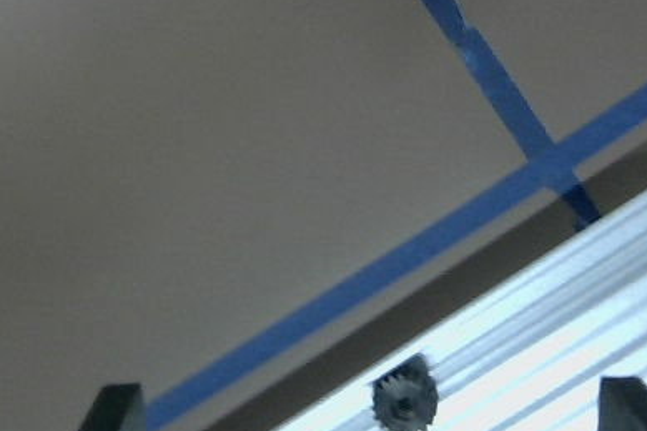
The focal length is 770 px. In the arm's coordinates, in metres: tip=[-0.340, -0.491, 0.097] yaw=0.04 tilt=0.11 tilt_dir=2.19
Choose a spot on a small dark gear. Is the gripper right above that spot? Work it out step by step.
Small dark gear: pixel (403, 393)
Spot straight below the gripper: (363, 288)
Error right in the image: about 0.012 m
Error up in the image: about -0.031 m
Image right, in the arm's axes = (cos(yaw), sin(yaw)) = (cos(0.04), sin(0.04)) = (0.999, 0.040)
Image up, in the arm's axes = (-sin(yaw), cos(yaw)) = (-0.040, 0.999)
Move = error right * image right + error up * image up = 0.012 * (0.999, 0.040) + (-0.031) * (-0.040, 0.999) = (0.013, -0.030) m
New position = tip + move = (-0.340, -0.491) + (0.013, -0.030) = (-0.327, -0.521) m
Length of the move = sqrt(0.013^2 + (-0.030)^2) = 0.033 m
Lined up (within 0.02 m)? 0.033 >= 0.02, so no
